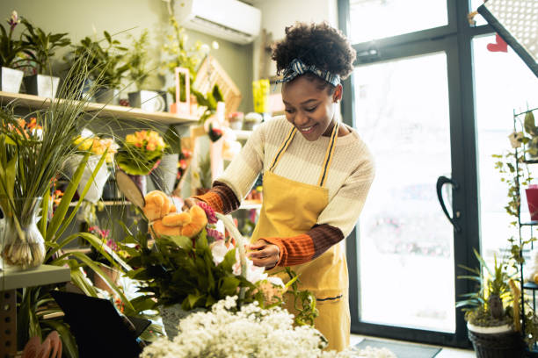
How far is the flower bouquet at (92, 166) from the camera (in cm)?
229.4
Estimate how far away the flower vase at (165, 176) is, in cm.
282.2
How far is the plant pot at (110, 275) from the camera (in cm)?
204.0
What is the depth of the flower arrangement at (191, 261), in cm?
87.5
